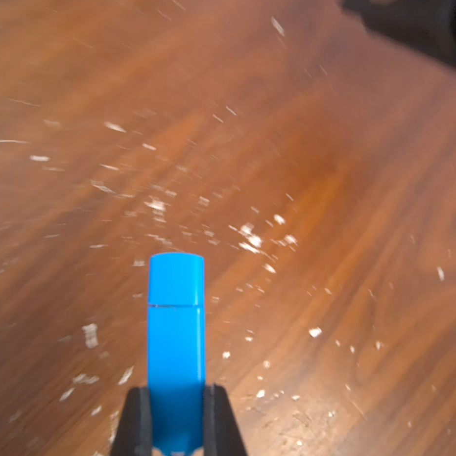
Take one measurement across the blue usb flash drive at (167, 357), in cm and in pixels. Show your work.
Actual size: about 1.5 cm
Edges: (147, 357), (204, 357)
Size in pixels = 204 - 147 = 57 px
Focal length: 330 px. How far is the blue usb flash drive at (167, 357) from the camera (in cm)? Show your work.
Distance = focal length * actual size / size in pixels = 330 * 1.5 / 57 = 8.7 cm
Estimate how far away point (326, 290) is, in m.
0.22
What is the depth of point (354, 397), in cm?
20.1
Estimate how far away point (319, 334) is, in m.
0.21
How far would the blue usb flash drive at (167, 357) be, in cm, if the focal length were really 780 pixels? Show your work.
Distance = focal length * actual size / size in pixels = 780 * 1.5 / 57 = 20.5 cm
